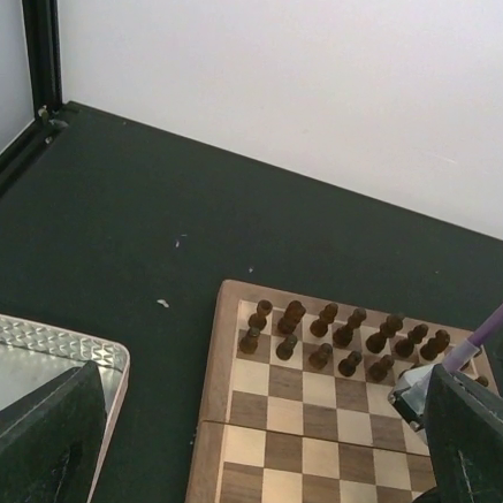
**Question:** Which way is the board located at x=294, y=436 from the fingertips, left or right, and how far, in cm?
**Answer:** right: 2.1 cm

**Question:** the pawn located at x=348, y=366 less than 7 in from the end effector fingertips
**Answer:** no

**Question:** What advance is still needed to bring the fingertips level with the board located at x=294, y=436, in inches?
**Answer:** 7.3 in

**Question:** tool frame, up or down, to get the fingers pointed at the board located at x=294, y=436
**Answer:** down

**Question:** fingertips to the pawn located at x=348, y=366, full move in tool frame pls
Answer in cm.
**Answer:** right: 7.1 cm; down: 20.8 cm; forward: 24.5 cm

